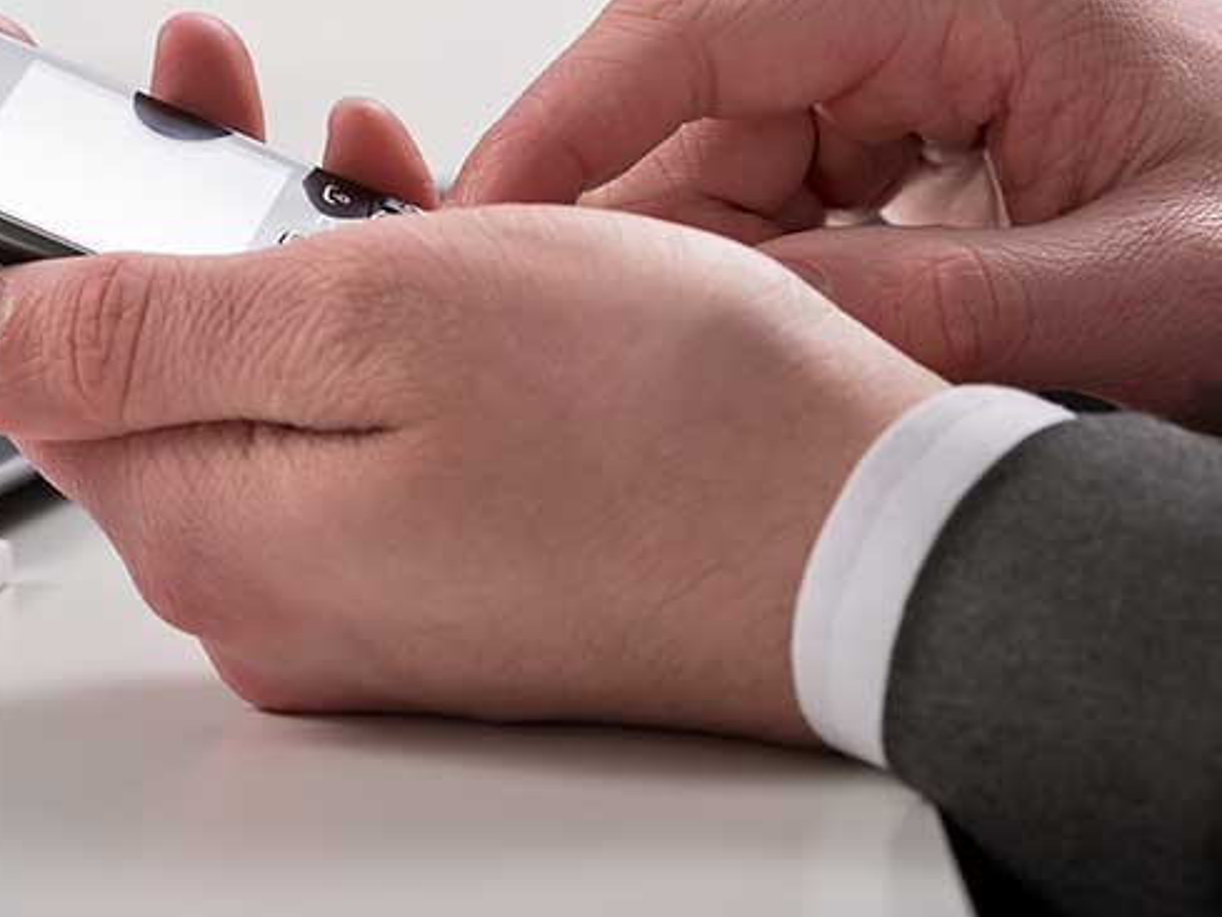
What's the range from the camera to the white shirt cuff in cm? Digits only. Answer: 57.3
